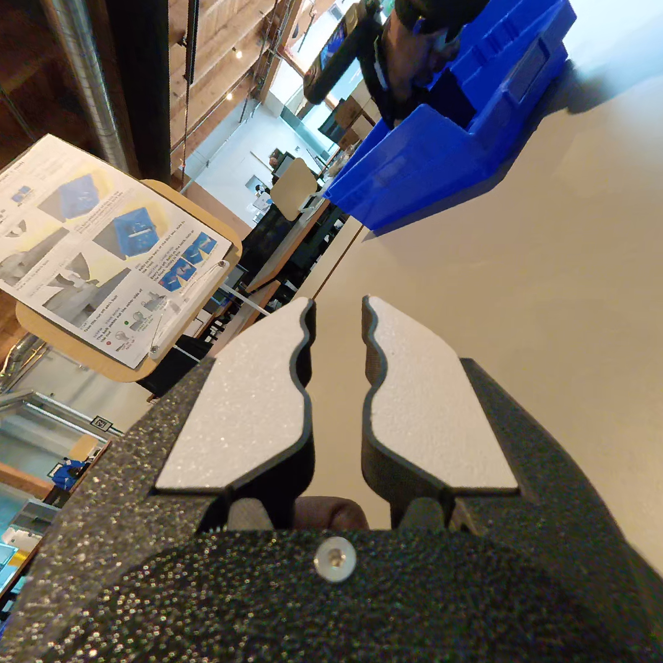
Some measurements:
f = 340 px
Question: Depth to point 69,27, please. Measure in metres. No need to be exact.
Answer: 2.34 m.

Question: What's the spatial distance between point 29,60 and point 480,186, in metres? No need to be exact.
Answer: roughly 4.12 m

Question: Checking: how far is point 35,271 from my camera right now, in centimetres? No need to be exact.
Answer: Estimated at 58 cm.

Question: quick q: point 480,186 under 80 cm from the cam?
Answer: yes

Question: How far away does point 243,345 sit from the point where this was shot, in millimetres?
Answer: Roughly 101 mm.

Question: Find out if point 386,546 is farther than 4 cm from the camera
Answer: yes

